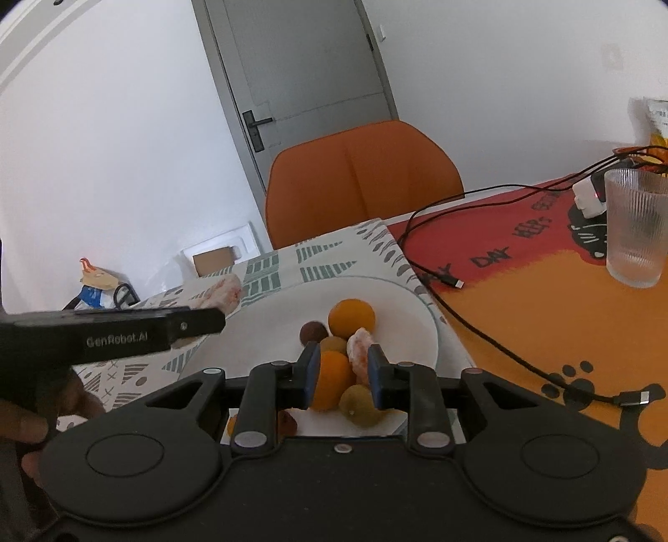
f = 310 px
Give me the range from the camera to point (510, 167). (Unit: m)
Close to 0.824 m.
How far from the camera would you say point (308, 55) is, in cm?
Its depth is about 134.9 cm.
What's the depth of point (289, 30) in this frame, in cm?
Point (289, 30) sits about 126.8 cm away.
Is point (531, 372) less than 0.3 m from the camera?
Yes
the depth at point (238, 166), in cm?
Maybe 155.4 cm.
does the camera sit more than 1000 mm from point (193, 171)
Yes
